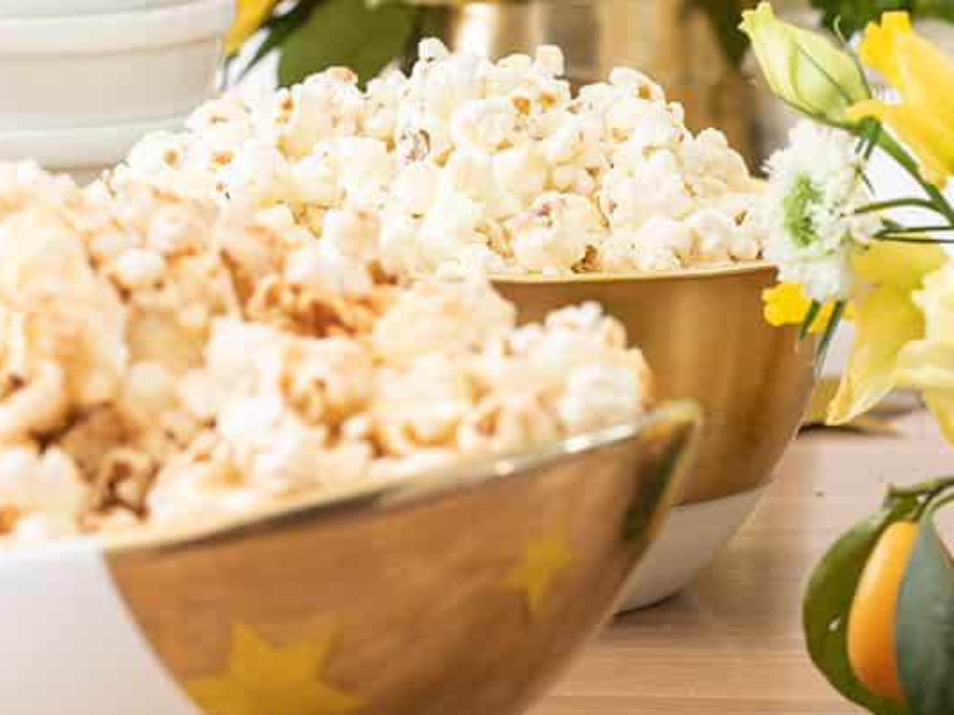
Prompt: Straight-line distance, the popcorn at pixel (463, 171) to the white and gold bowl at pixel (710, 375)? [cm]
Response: 7.7 cm

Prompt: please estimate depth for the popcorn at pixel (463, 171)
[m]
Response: 1.034 m

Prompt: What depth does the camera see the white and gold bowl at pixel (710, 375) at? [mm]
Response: 1040 mm

